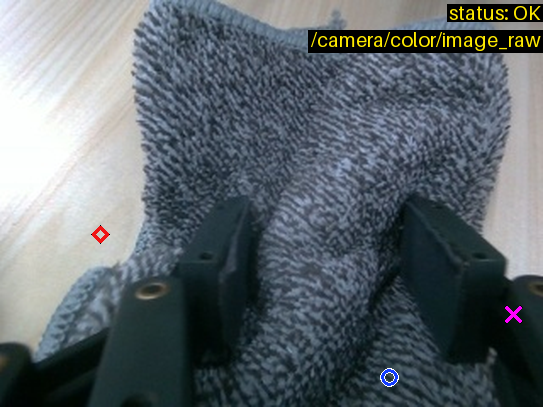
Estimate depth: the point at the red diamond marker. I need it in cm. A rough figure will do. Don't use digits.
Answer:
thirteen centimetres
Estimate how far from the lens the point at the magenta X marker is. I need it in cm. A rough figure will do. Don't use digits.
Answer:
six centimetres
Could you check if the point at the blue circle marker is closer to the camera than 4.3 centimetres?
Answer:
no
